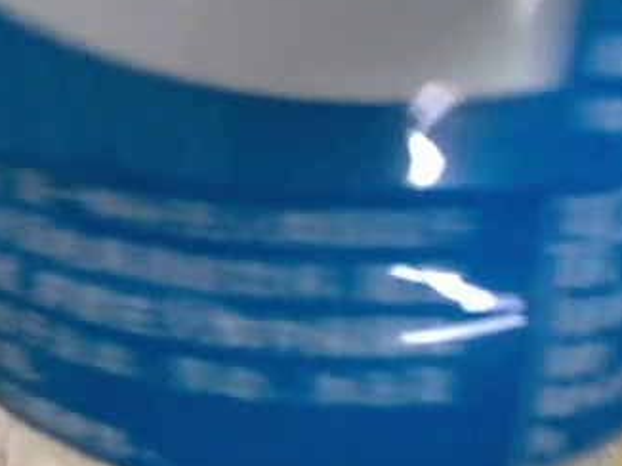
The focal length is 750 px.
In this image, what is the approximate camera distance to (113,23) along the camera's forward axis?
0.252 feet

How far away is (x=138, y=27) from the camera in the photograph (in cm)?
7.7

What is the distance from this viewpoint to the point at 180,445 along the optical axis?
76 millimetres

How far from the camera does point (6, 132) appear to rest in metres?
0.081

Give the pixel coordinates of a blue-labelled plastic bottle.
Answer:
(277,190)

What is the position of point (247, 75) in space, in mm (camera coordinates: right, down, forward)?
(-7, -17, 78)

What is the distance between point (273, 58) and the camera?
0.078 meters

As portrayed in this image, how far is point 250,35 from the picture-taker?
78 mm

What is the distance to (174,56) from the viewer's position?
7.7cm

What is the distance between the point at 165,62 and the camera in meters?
0.077
